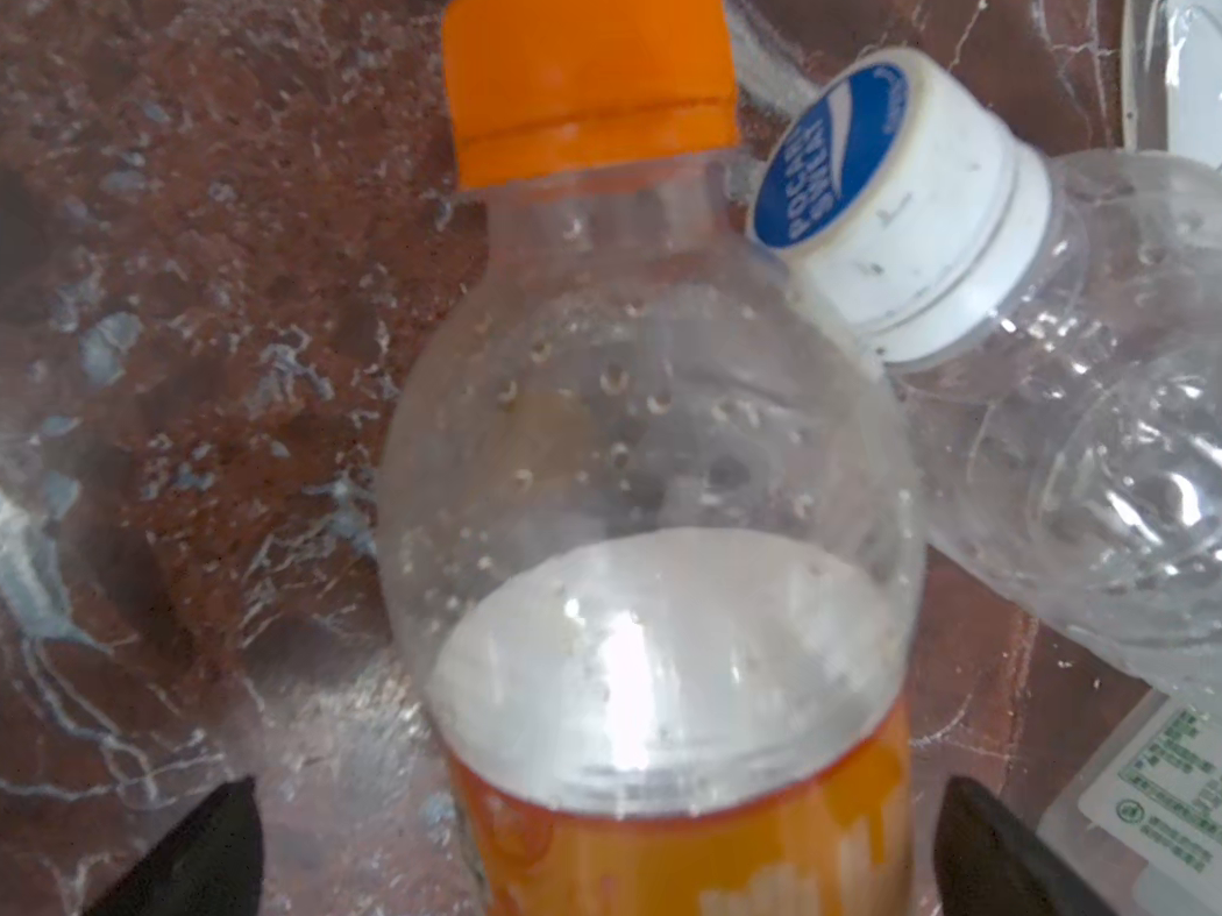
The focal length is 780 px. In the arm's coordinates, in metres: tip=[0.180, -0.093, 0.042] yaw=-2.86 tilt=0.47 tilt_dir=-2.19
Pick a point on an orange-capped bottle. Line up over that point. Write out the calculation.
Orange-capped bottle: at (719, 882)
Where the gripper would land: (588, 836)
Offset right in the image ≈ 0.004 m
Offset up in the image ≈ 0.012 m (measured parallel to the ground, though from here the point appears below the landing spot)
Image right, in the arm's axes = (cos(yaw), sin(yaw)) = (cos(-2.86), sin(-2.86)) = (-0.961, -0.278)
Image up, in the arm's axes = (-sin(yaw), cos(yaw)) = (0.278, -0.961)
Move = offset right × image right + offset up × image up = 0.004 × (-0.961, -0.278) + 0.012 × (0.278, -0.961) = (-0.001, -0.013) m
Goal = tip + move = (0.180, -0.093) + (-0.001, -0.013) = (0.179, -0.106) m
Length of the move = √((-0.001)² + (-0.013)²) = 0.013 m
Already lined up (within 0.02 m)? 0.013 < 0.02, so yes
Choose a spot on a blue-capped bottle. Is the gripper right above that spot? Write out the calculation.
Blue-capped bottle: at (1208, 475)
Where the gripper would land: (588, 836)
Offset right in the image ≈ 0.066 m
Offset up in the image ≈ 0.041 m
Image right, in the arm's axes = (cos(yaw), sin(yaw)) = (cos(-2.86), sin(-2.86)) = (-0.961, -0.278)
Image up, in the arm's axes = (-sin(yaw), cos(yaw)) = (0.278, -0.961)
Move = offset right × image right + offset up × image up = 0.066 × (-0.961, -0.278) + 0.041 × (0.278, -0.961) = (-0.052, -0.058) m
Goal = tip + move = (0.180, -0.093) + (-0.052, -0.058) = (0.128, -0.151) m
Length of the move = √((-0.052)² + (-0.058)²) = 0.078 m
Lined up (within 0.02 m)? 0.078 ≥ 0.02, so no
